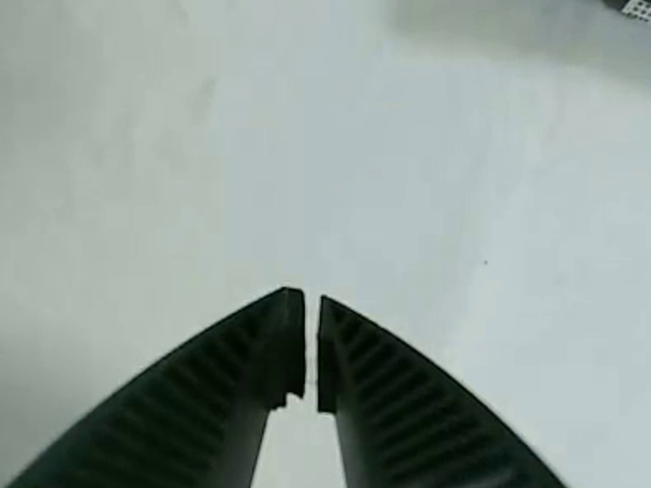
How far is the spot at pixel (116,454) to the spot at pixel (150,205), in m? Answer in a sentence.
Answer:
The estimated distance from the spot at pixel (150,205) to the spot at pixel (116,454) is 0.175 m.
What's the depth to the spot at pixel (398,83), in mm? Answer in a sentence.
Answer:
The distance between the lens and the spot at pixel (398,83) is 272 mm.
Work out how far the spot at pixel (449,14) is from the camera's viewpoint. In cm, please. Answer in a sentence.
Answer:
Along the camera's viewing axis, the spot at pixel (449,14) is 27.4 cm out.
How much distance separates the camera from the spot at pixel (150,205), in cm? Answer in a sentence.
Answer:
Relative to the camera, the spot at pixel (150,205) sits at a depth of 26.1 cm.
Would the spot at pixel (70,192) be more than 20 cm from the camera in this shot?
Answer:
Yep.
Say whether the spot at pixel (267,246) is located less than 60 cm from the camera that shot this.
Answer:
Yep.
